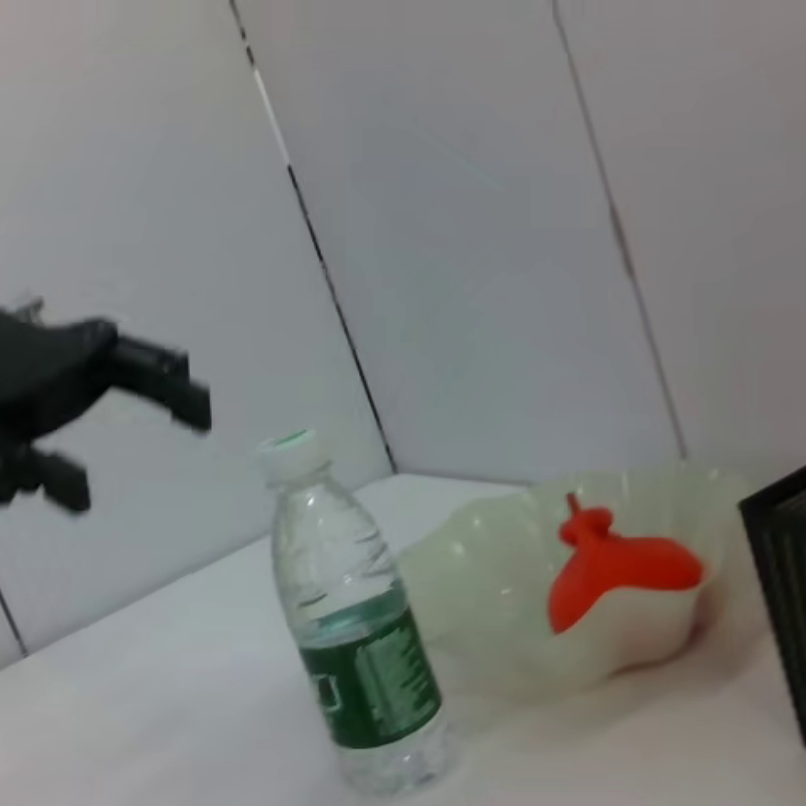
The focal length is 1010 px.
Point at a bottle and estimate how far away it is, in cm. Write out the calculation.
Position in the image: (353, 632)
Endpoints: (291, 631), (405, 592)
Size in pixels = √((405 − 291)² + (631 − 592)²) = 120 px
Real size ≈ 5.9 cm
Distance from the camera = focal length × real size ÷ size in pixels = 1010 × 5.9 ÷ 120 = 49.7 cm
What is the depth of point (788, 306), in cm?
57.4
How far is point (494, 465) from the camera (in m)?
0.902
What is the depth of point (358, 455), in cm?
104.7
